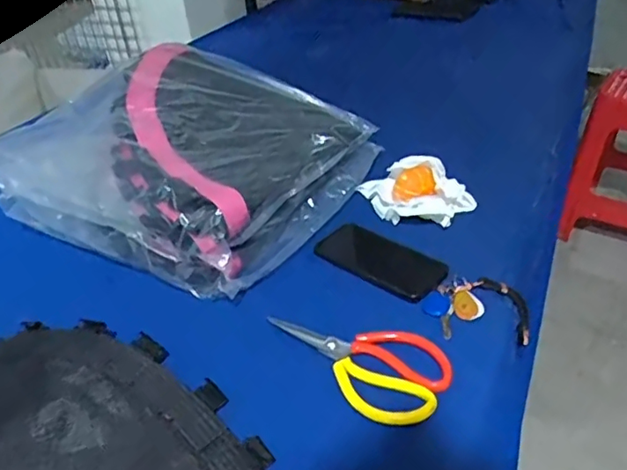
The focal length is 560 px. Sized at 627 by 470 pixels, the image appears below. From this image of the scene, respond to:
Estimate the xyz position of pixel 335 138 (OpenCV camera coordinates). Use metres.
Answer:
(0.032, -0.142, 0.831)

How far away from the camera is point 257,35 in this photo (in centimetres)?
188.9

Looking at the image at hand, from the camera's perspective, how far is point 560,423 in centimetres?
127.0

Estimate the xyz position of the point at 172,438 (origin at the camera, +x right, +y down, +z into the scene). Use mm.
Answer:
(-128, 186, 520)

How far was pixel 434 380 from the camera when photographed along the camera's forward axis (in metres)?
0.548

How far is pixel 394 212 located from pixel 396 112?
759mm

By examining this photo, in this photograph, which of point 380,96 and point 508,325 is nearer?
point 508,325

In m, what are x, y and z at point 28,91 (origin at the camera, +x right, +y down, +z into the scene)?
(-1.093, -0.554, 2.222)

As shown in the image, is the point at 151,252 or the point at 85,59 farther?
the point at 85,59

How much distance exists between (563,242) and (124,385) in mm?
1698

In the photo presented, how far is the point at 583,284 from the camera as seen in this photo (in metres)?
1.797

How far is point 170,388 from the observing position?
0.558 meters

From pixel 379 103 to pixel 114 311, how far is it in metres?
1.019

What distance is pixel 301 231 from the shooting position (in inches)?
29.22

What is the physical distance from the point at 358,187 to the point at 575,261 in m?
1.361

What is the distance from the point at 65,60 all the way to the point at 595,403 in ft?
7.033

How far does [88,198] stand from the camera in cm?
73.5

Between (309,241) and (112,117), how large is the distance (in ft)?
1.066

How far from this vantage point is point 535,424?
1252 millimetres

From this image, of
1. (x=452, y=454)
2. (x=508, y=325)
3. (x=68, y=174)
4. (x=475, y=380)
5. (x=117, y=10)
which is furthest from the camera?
(x=117, y=10)

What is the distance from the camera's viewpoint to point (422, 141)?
1.447 m

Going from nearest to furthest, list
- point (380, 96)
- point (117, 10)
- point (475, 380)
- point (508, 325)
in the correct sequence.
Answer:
point (475, 380) → point (508, 325) → point (380, 96) → point (117, 10)
